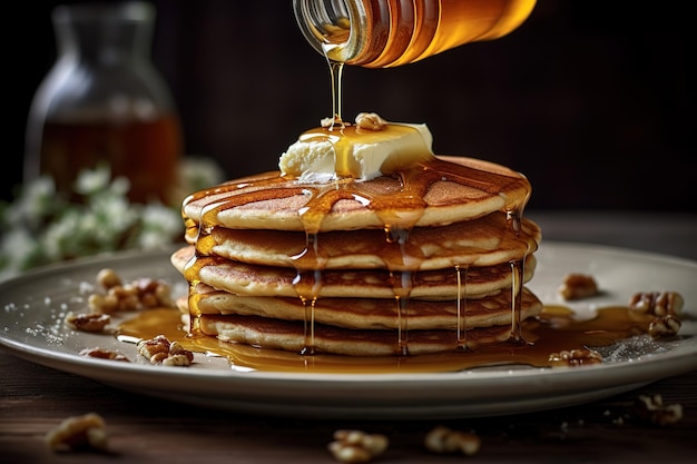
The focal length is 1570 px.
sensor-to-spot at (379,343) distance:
54.6cm
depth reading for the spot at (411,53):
58.7cm
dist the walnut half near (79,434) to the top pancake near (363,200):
13.3cm
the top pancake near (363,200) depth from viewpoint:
54.4cm
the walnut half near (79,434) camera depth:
47.3cm
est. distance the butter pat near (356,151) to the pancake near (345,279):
5.2cm
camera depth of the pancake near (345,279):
54.5cm
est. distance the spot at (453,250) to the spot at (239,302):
7.9cm
